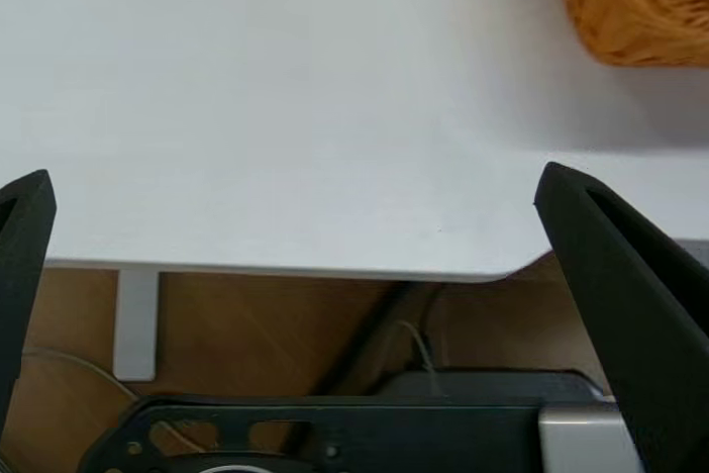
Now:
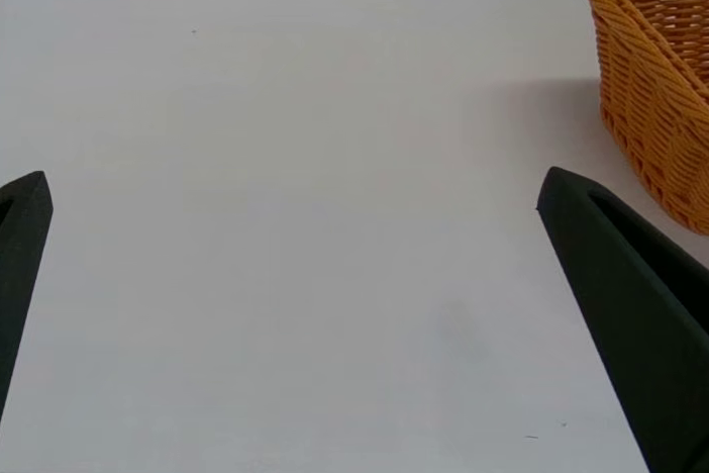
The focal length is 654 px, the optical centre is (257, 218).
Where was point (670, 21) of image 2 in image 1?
out of view
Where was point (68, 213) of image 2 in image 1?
[29, 12]
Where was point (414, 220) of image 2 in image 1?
[355, 35]
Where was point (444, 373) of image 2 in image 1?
[363, 180]
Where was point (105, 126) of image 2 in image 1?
out of view
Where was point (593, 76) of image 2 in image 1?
out of view
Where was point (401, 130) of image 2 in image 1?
out of view
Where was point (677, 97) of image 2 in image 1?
out of view
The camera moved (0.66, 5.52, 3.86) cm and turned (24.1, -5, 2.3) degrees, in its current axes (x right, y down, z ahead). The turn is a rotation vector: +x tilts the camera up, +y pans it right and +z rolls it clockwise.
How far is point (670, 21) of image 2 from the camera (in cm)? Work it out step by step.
In image 1: out of view, so can't triangulate
Estimated depth ≈ 40.9 cm
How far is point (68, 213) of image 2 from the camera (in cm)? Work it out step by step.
In image 1: (29, 12)
Lens distortion: small
Corrected for the turn = (29, 12) rotated by (-24.1, 5, -2.3) degrees = (97, 303)
Disparity in y = 303 - 213 = 90 px
Pixels from centre = 303 - 218 = 85 px
Depth = (focal length * move down - pixels from centre * move ahead) / disparity = (654 * 5.52 - 85 * 3.86) / 90 = (3610.08 - 328.1) / 90 = 3281.98 / 90 = 36.5 cm
